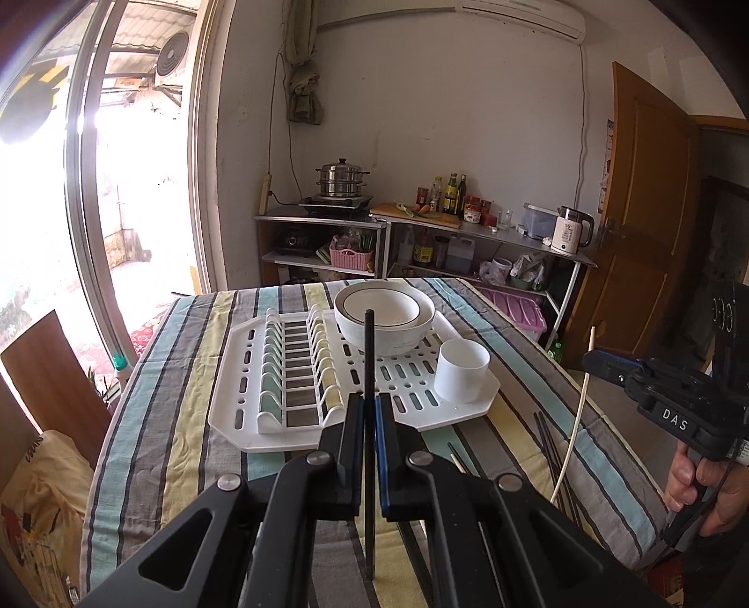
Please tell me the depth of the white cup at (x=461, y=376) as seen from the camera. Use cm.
34.0 cm from the camera.
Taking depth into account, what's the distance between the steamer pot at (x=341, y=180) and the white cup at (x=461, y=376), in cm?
Around 137.9 cm.
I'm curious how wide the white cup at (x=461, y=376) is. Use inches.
Something like 2.6 in.
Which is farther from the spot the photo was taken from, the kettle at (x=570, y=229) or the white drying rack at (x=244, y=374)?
The kettle is further away.
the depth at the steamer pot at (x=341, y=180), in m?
1.393 m, roughly.
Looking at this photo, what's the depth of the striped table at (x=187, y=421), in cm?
Maybe 30.5 cm.
